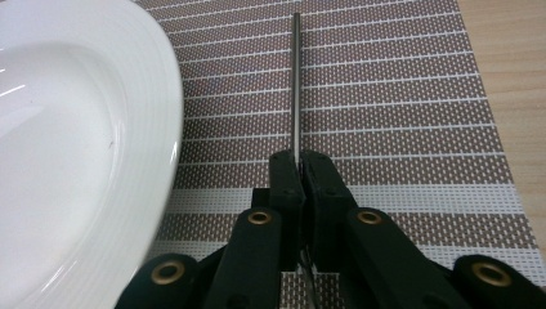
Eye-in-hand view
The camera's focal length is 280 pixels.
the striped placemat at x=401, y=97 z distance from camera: 13 centimeters
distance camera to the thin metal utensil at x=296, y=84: 13 centimeters
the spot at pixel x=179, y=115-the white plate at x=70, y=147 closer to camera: the spot at pixel x=179, y=115
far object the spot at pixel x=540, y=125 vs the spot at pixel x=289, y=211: the spot at pixel x=540, y=125
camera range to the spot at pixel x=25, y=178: 14 centimeters
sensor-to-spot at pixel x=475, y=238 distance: 10 centimeters
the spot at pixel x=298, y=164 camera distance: 10 centimeters
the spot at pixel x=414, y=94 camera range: 13 centimeters
